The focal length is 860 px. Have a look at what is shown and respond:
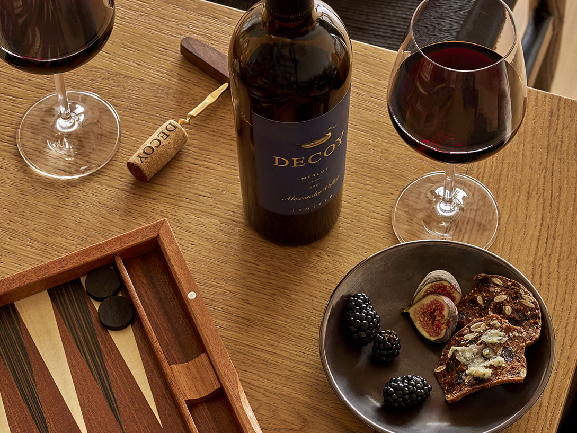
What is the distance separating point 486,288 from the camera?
85 cm

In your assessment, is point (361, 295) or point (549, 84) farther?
point (549, 84)

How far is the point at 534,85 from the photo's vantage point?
1704 millimetres

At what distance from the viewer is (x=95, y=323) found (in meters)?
0.82

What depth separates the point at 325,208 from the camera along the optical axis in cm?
87

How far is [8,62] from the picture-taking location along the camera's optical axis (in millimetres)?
834

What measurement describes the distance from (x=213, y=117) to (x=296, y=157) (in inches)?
10.8

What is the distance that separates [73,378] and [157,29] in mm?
471

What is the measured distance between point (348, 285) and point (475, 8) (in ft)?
1.10

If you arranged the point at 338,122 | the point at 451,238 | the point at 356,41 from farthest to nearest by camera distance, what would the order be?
the point at 356,41 → the point at 451,238 → the point at 338,122

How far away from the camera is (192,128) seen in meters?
1.00

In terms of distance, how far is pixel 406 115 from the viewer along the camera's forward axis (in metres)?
0.81

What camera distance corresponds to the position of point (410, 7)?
1.48 m

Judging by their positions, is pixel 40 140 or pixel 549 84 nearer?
pixel 40 140

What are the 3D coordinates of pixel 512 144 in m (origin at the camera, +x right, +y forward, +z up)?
(0.26, 0.99, 0.08)

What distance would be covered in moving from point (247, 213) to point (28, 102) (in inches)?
12.3

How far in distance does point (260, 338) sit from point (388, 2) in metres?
0.82

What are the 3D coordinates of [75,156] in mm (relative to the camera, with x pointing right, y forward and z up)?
(-245, 978, 69)

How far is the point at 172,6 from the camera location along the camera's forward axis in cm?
109

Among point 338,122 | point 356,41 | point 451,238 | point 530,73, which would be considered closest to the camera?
point 338,122

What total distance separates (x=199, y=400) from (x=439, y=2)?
0.43 metres

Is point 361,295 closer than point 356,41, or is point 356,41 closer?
point 361,295

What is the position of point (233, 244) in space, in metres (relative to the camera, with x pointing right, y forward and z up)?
(-0.06, 0.93, -0.03)
